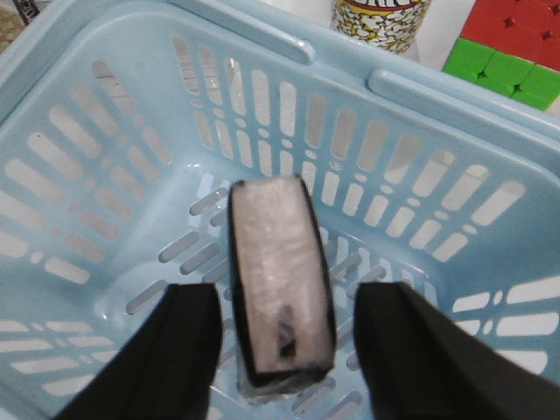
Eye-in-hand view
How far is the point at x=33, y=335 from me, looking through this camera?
25.2 centimeters

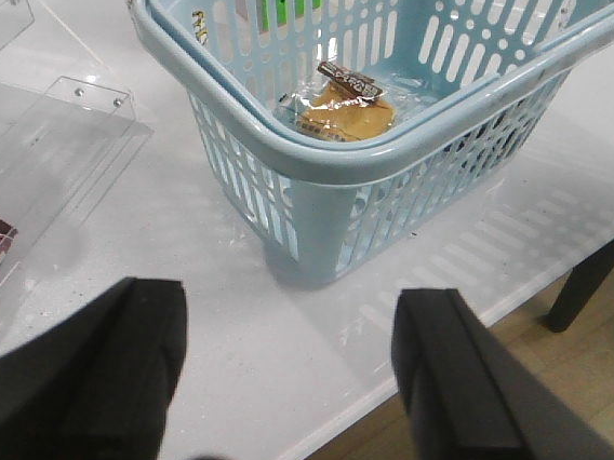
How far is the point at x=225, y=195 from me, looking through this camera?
47.9 centimeters

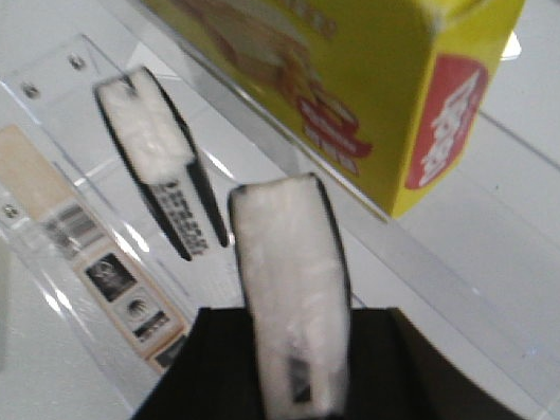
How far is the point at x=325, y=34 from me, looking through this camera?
14.7 centimeters

